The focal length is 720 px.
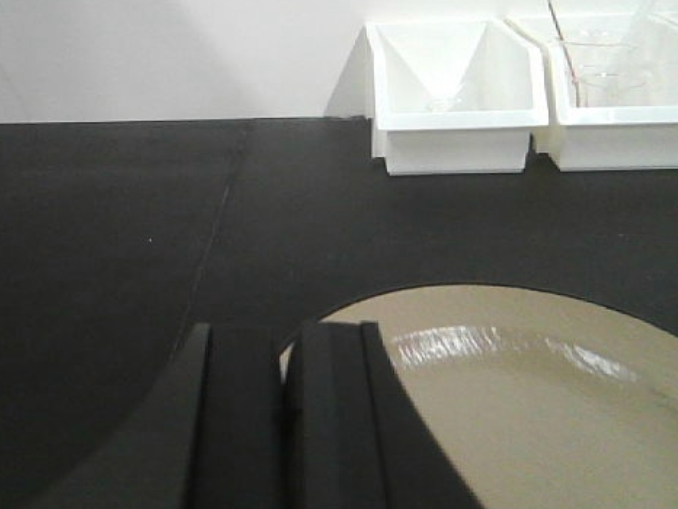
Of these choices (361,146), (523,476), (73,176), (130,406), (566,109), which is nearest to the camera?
(523,476)

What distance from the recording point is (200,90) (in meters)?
0.88

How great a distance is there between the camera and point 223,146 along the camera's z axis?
796 mm

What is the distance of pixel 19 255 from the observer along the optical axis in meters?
0.57

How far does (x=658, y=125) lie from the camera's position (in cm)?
66.7

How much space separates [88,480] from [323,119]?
0.82m

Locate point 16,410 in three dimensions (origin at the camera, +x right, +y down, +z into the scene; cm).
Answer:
(-18.1, 8.8, 40.4)

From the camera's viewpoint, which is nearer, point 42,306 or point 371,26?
point 42,306

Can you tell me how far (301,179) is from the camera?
70.2cm

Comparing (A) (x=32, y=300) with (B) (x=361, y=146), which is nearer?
(A) (x=32, y=300)

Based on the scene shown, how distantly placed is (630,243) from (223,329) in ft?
1.70

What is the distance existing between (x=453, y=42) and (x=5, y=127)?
0.56 meters

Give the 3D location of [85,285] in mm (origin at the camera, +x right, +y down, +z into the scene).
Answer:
(-187, 23, 525)

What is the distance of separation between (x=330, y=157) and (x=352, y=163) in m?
0.03

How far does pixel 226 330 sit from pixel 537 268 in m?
0.45

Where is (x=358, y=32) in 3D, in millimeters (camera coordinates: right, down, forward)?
(24, -265, 847)

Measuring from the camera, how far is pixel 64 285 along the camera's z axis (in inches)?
20.68

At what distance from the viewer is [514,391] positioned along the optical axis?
360 millimetres

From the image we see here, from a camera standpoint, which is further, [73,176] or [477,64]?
[477,64]

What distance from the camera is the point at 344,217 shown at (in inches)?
24.54

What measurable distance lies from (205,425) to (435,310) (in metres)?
0.32

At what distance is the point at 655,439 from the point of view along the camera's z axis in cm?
33.4

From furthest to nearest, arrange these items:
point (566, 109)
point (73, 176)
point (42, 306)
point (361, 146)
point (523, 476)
point (361, 146) > point (73, 176) > point (566, 109) > point (42, 306) > point (523, 476)
